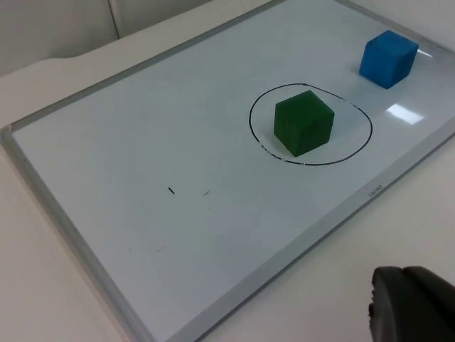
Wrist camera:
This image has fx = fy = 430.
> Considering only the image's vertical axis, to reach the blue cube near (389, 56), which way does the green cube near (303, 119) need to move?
up
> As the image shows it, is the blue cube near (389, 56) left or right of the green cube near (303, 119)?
right
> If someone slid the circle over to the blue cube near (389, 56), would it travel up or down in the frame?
up
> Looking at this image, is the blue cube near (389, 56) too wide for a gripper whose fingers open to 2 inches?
yes
